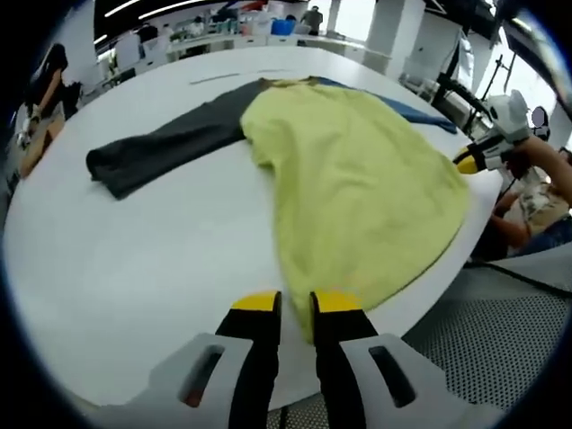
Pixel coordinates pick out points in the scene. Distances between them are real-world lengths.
Between the spot at pixel x=370, y=57 and the spot at pixel x=338, y=145, the distance is 156.1 inches.
The nearer to the camera, of the spot at pixel x=395, y=78 and the spot at pixel x=154, y=248, is the spot at pixel x=154, y=248.
Looking through the camera, the spot at pixel x=338, y=145 is about 8.9 inches away.
A string stretched from the spot at pixel x=242, y=222 to the spot at pixel x=395, y=78 would measure 165.9 inches.
The spot at pixel x=396, y=66 lies at roughly 92.4 inches from the camera.
The camera is separated from the spot at pixel x=370, y=57 by 96.2 inches.
Seen from the camera, the spot at pixel x=448, y=243 lies at a depth of 6.1 inches.
